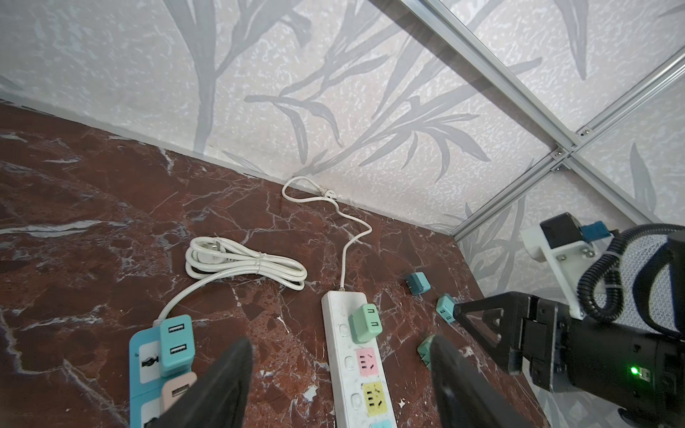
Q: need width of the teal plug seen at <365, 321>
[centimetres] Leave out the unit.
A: 4.5
